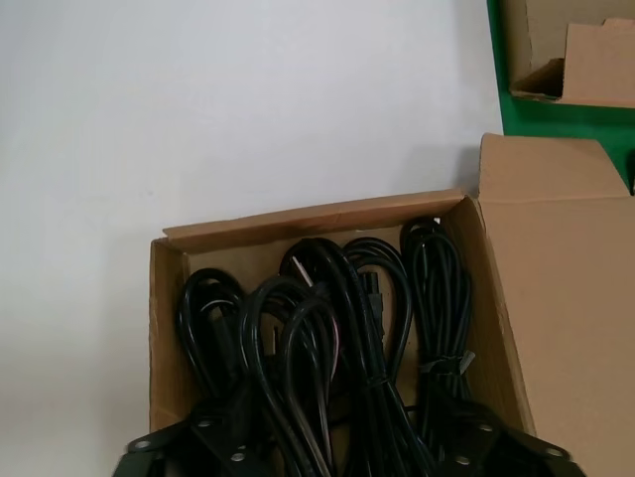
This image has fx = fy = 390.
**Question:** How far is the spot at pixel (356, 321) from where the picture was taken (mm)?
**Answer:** 225 millimetres

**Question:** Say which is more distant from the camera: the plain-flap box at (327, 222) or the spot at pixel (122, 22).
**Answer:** the spot at pixel (122, 22)

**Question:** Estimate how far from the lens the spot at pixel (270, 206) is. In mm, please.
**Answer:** 274 millimetres

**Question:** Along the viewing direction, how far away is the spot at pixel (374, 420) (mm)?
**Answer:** 208 millimetres

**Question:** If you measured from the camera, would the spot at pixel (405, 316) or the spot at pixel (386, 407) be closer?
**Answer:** the spot at pixel (386, 407)

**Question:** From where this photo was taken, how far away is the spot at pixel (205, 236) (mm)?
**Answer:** 221 millimetres

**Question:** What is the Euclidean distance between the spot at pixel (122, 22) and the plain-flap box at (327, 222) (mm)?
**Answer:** 212 millimetres

